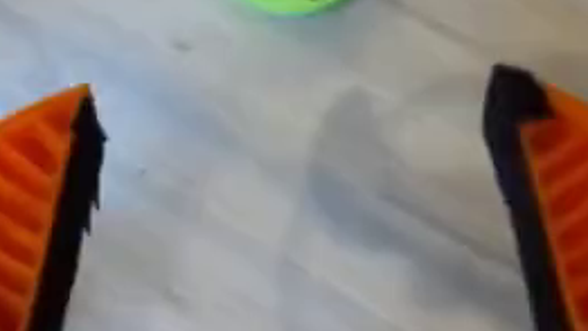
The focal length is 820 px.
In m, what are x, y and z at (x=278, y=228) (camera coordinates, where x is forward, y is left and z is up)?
(0.465, 0.009, -0.035)

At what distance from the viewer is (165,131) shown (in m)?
0.47

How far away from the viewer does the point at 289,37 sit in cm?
45.9

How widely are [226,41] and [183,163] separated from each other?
0.07 metres

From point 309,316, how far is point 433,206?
0.09 meters

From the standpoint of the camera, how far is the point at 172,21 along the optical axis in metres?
0.47

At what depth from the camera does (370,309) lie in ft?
1.51

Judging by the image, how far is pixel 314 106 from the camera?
0.46 metres

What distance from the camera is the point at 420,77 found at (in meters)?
0.45

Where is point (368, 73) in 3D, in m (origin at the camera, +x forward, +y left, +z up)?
(0.452, -0.041, 0.051)

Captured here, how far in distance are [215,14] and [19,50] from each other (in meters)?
0.12

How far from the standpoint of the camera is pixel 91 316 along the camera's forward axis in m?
0.49

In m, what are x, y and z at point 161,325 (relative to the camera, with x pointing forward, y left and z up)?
(0.480, 0.076, -0.091)

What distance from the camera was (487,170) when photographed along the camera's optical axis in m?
0.44

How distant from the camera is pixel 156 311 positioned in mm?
480
